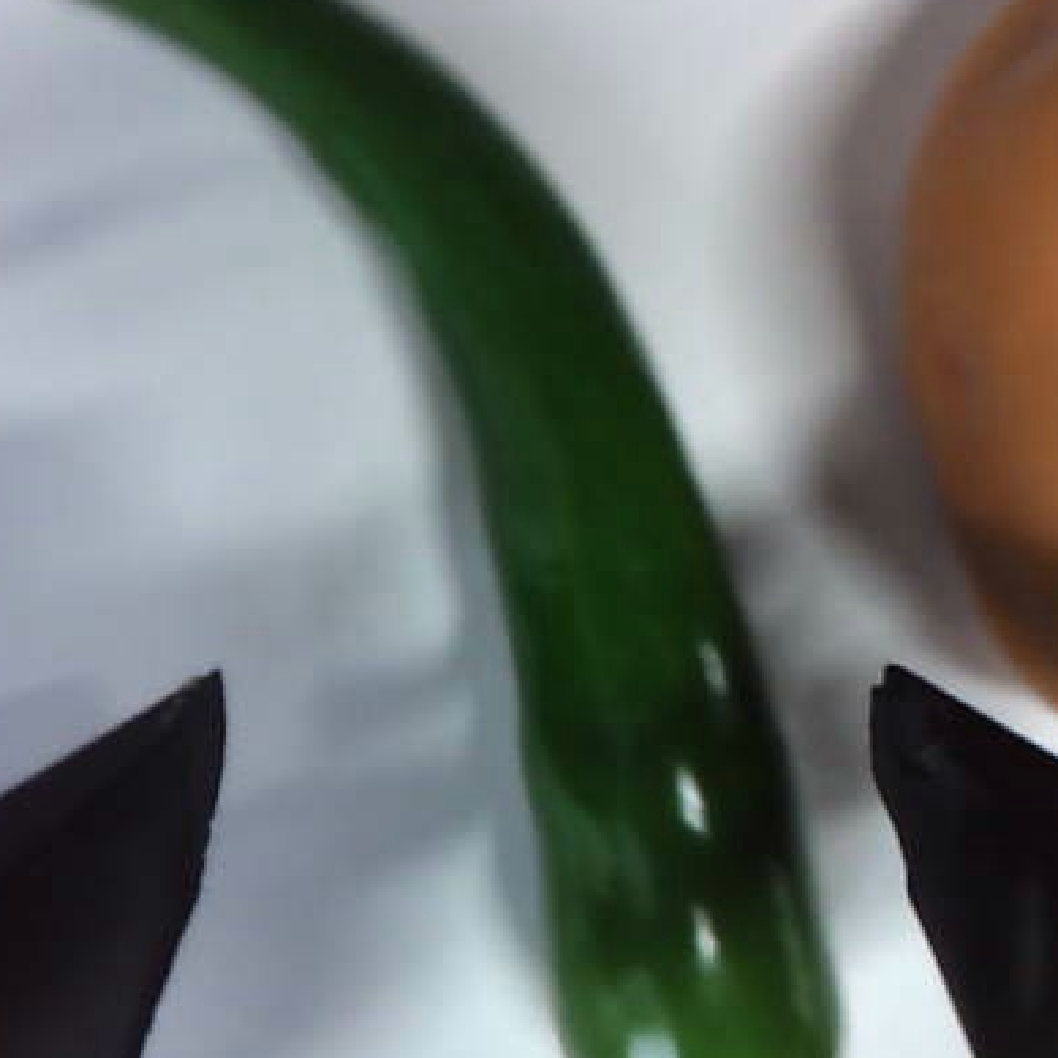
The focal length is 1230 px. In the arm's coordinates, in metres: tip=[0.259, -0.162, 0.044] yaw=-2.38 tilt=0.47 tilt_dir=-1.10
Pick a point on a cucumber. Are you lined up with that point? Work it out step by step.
Cucumber: at (586, 599)
Where the gripper would land: (550, 713)
Gap right in the picture ~ 0.003 m
Gap up in the picture ~ 0.012 m
Picture right, in the arm's axes = (cos(yaw), sin(yaw)) = (cos(-2.38), sin(-2.38)) = (-0.724, -0.690)
Picture up, in the arm's axes = (-sin(yaw), cos(yaw)) = (0.690, -0.724)
Move = gap right * picture right + gap up * picture up = 0.003 * (-0.724, -0.690) + 0.012 * (0.690, -0.724) = (0.006, -0.011) m
Target = tip + move = (0.259, -0.162) + (0.006, -0.011) = (0.265, -0.173) m
Distance to move = sqrt(0.006**2 + (-0.011)**2) = 0.013 m
Lined up (within 0.02 m)? 0.013 < 0.02, so yes
